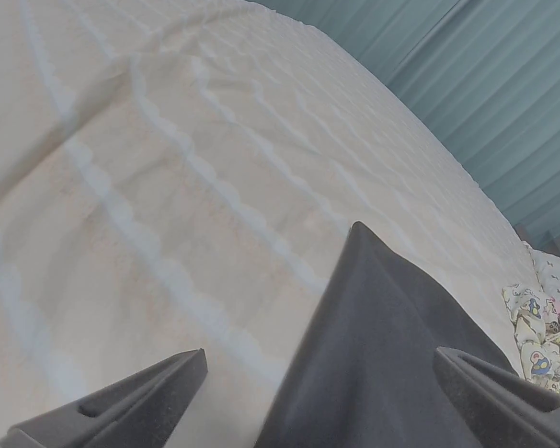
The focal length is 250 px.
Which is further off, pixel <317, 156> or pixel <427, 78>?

pixel <427, 78>

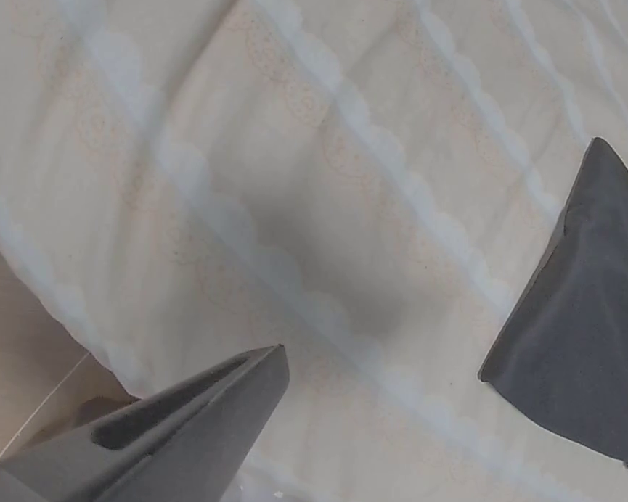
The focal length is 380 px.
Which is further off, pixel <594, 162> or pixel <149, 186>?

pixel <594, 162>

